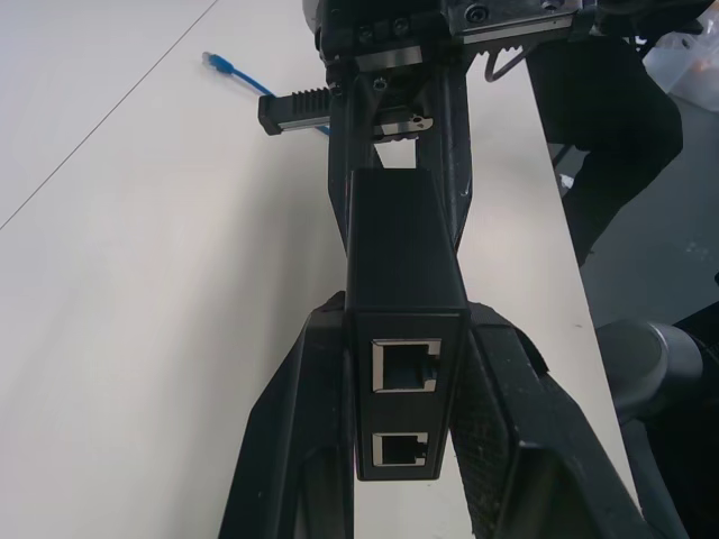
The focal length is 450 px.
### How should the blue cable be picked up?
Grip it near the plug, without pulling hard.

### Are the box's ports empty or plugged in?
Both ports facing the camera are empty.

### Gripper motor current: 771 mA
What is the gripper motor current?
The gripper motor current is 771 mA.

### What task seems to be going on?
The robot seems to be handling a black box with network ports, perhaps to plug in a cable.

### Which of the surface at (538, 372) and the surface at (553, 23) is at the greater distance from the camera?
The surface at (553, 23).

